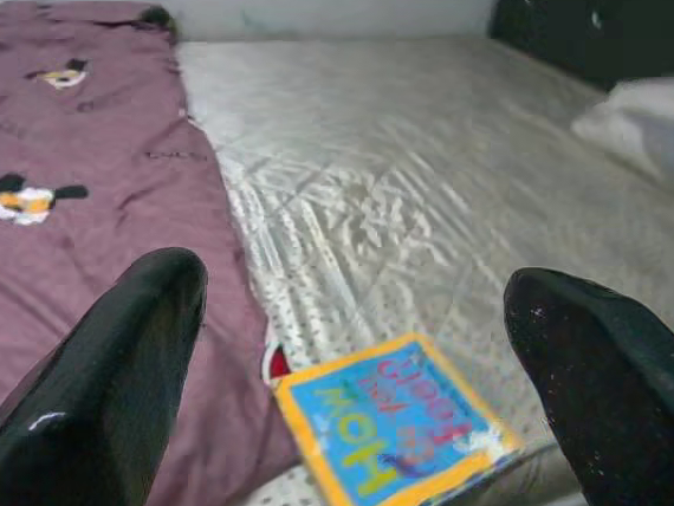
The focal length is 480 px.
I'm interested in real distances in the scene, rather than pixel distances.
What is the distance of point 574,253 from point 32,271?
0.710m

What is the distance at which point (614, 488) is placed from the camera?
0.071 meters

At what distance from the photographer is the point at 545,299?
0.288 ft

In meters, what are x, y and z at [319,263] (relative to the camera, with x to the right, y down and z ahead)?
(-0.023, 0.013, 0.629)

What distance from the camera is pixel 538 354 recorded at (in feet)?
0.300

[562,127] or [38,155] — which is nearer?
[38,155]

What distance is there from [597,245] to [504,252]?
16.2 centimetres

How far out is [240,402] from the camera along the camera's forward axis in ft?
1.315

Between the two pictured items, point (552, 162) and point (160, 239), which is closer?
point (160, 239)

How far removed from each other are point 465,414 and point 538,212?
444 millimetres

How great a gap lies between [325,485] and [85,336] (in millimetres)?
372

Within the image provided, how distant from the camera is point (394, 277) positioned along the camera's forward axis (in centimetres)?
62.1

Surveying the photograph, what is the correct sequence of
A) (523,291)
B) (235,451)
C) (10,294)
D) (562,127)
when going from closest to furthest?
(523,291), (235,451), (10,294), (562,127)

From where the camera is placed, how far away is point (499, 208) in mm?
783

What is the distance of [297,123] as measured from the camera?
3.148 feet

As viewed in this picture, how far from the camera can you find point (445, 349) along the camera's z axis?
53.7 cm

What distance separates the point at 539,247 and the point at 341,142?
1.340 feet

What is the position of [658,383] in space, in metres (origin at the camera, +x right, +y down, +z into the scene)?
(0.041, 0.017, 0.063)

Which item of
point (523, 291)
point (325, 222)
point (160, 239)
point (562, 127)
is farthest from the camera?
point (562, 127)

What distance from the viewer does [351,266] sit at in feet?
2.064

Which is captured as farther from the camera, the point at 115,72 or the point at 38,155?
the point at 115,72

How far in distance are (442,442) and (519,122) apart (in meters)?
0.876

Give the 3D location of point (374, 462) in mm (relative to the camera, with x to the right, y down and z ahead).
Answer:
(32, 179, 414)
